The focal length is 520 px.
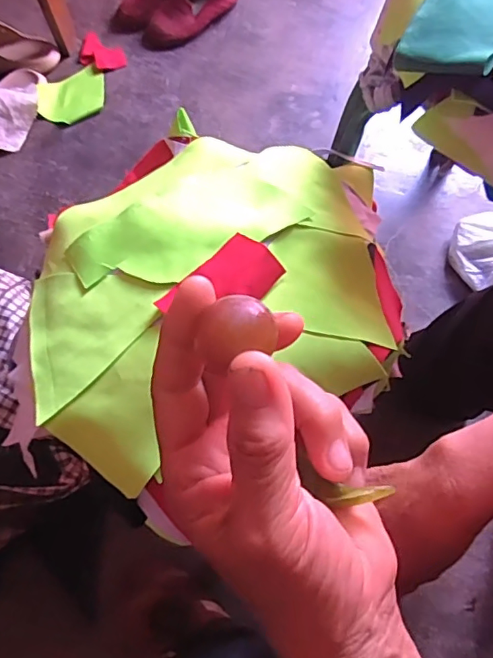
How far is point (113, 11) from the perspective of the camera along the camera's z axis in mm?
1087

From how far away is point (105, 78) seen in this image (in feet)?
3.306

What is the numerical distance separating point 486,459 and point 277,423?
202 mm

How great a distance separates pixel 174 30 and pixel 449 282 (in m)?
0.742

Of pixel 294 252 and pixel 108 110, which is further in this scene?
pixel 108 110

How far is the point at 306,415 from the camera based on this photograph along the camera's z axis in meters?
0.193

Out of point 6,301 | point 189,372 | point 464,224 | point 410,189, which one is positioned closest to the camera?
point 189,372

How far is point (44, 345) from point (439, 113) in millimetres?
388

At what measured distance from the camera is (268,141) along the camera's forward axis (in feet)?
3.174

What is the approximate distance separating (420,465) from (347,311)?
6.25 inches

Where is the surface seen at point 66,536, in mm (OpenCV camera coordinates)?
(-222, 255, 638)

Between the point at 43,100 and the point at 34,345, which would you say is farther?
the point at 43,100

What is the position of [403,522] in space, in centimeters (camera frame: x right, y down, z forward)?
(9.8, 12.1, 32.7)

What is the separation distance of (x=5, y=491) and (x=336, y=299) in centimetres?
44.9

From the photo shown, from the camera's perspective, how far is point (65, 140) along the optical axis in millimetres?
945

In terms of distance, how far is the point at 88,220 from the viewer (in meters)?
0.487

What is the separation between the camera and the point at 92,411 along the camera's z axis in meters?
0.420

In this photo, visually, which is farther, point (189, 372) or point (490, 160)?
point (490, 160)

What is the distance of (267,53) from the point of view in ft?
3.457

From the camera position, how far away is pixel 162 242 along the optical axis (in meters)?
0.455

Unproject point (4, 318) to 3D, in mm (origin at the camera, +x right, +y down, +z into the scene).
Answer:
(-339, -16, 718)

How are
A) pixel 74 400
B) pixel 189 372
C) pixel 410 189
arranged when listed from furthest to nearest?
pixel 410 189 → pixel 74 400 → pixel 189 372

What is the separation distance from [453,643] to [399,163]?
2.511 feet
